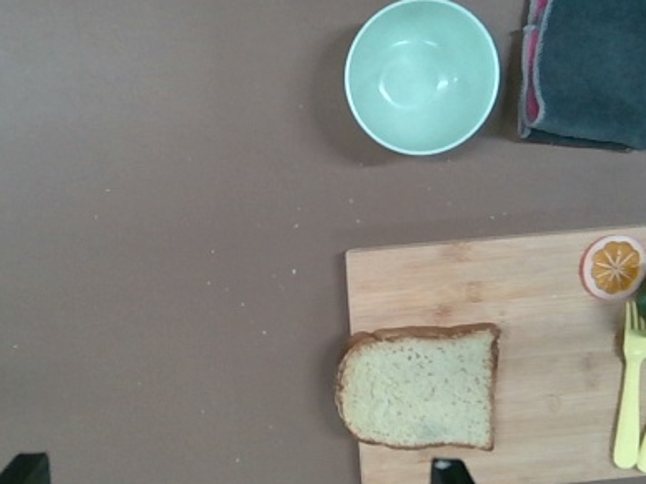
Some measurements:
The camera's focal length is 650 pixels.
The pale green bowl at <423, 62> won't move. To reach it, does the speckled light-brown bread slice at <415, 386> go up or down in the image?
up
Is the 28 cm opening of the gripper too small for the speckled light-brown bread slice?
No
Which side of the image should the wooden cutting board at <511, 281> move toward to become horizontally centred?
left
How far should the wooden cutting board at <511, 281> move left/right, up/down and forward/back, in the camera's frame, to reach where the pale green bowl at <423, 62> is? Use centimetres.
left by 8.5, up by 18.5 and back by 3.5
